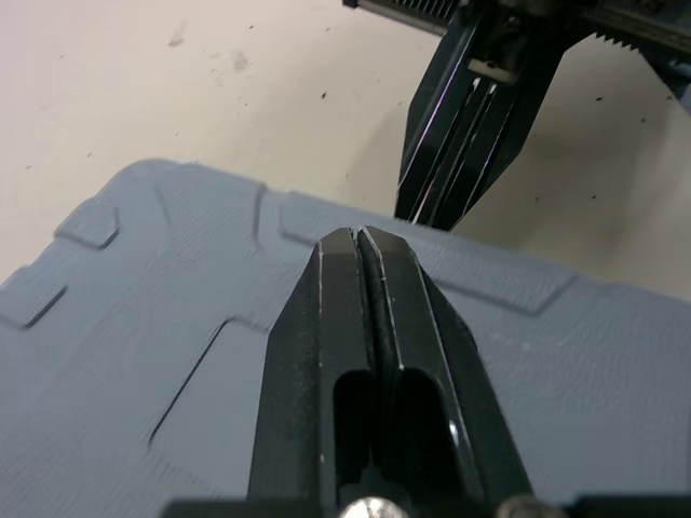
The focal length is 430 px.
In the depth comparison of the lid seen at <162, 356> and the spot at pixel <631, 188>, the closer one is the lid seen at <162, 356>.
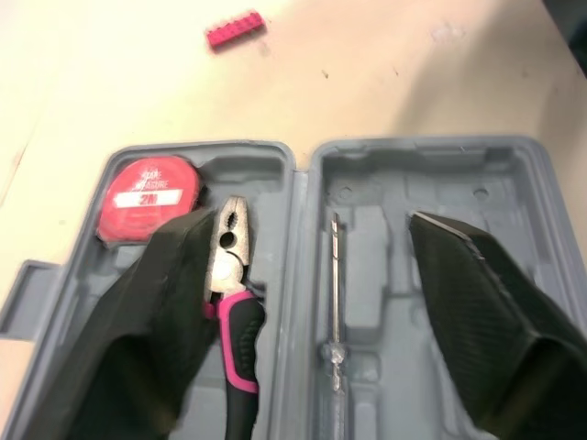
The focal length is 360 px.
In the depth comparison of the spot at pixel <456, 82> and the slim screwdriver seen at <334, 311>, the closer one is the slim screwdriver seen at <334, 311>.
